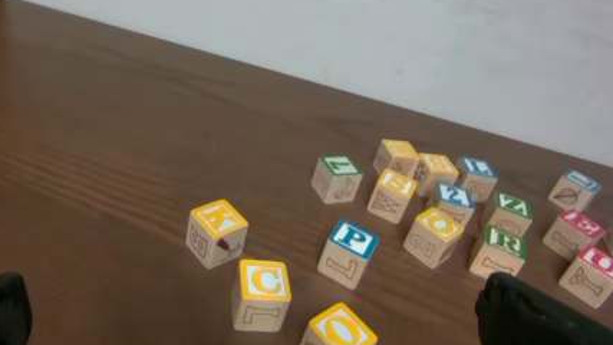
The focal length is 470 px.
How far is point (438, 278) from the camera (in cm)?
35.2
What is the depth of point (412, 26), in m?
0.56
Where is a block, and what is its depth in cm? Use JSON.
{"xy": [261, 295], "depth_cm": 26.9}
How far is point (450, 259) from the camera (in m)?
0.37
